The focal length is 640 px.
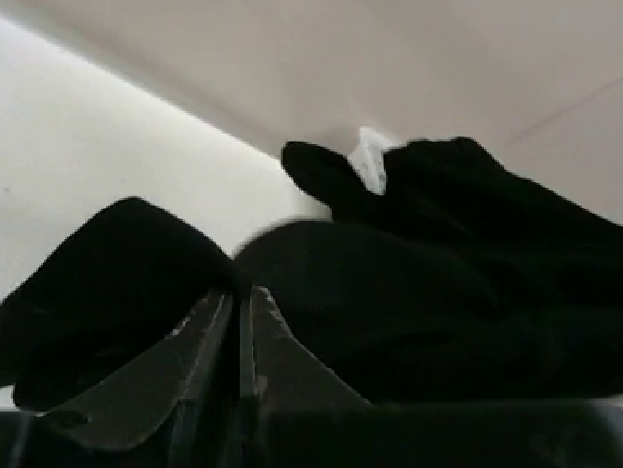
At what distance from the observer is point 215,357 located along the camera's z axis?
0.100m

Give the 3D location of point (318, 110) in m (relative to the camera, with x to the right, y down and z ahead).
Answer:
(0.008, -0.163, 0.844)

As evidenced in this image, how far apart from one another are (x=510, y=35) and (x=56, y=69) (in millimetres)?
534

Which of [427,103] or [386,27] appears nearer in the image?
[386,27]

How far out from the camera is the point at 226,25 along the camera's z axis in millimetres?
686

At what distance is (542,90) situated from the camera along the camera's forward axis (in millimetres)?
904

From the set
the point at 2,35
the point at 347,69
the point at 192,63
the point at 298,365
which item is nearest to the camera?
the point at 298,365

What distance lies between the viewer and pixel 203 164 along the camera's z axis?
28.70 inches

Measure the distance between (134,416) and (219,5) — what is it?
649mm

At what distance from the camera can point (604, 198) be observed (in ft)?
2.918

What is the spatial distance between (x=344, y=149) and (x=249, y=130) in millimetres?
159

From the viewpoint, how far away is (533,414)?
3.5cm

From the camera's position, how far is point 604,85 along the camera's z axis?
0.921 metres

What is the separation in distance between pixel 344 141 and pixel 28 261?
0.531 m

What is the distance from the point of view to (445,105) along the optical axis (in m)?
0.890

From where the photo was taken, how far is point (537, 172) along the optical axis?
959 mm

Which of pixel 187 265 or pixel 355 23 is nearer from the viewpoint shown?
pixel 187 265

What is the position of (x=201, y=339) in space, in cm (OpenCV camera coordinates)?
(-1.8, 1.7, 10.4)

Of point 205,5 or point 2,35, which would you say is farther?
point 205,5

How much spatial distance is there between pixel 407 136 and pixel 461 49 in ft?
0.542

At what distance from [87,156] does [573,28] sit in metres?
0.604

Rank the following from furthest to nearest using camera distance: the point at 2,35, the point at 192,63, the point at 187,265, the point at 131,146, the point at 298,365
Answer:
the point at 192,63
the point at 131,146
the point at 2,35
the point at 187,265
the point at 298,365

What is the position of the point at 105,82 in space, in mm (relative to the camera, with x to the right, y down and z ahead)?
(-219, -161, 659)
